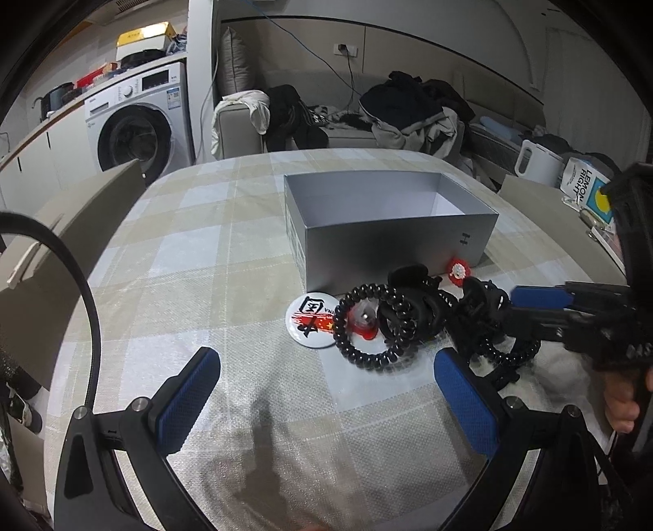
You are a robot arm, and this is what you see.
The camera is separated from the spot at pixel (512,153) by 51.9 in.
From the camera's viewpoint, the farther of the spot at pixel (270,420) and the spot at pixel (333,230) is the spot at pixel (333,230).
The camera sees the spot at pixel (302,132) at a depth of 39.9 in.
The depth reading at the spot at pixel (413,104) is 41.4 in.
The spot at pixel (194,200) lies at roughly 12.7 in from the camera.
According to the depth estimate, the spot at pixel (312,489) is 3.7 in from the camera.
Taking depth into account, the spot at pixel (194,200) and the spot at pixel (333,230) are 10.8 in apart.
